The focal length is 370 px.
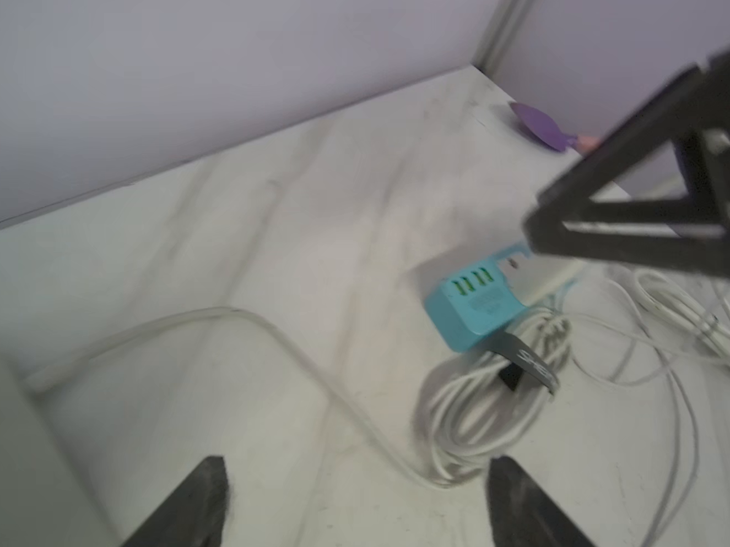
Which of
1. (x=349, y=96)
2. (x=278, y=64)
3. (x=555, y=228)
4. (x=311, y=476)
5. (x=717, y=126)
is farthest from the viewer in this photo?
(x=349, y=96)

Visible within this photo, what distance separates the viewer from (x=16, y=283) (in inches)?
9.19

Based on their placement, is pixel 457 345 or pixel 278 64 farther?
pixel 278 64

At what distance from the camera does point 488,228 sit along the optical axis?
0.386 metres

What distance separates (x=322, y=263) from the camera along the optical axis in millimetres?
306

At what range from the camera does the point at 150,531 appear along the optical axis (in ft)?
0.219

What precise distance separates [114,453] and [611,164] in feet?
0.881

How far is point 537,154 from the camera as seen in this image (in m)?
0.490

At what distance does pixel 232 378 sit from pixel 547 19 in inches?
24.29

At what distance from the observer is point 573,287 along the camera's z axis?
0.374 metres

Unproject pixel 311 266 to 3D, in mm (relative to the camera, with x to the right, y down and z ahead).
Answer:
(-43, -6, 301)

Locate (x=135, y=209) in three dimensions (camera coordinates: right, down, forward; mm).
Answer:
(-177, -46, 285)

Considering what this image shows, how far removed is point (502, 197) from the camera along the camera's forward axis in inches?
16.56

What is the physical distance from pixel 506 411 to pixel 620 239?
0.172 meters

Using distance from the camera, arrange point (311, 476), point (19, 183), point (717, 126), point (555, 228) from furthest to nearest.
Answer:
point (19, 183) → point (311, 476) → point (555, 228) → point (717, 126)

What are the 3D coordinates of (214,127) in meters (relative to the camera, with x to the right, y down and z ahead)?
(-0.134, -0.122, 0.329)

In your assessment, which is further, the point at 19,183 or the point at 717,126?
the point at 19,183

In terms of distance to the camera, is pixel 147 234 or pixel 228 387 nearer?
pixel 228 387

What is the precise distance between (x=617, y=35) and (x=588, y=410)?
0.471m

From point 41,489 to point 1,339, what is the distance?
0.091 metres

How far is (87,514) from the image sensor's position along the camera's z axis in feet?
0.582

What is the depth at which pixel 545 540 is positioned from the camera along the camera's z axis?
0.245 feet
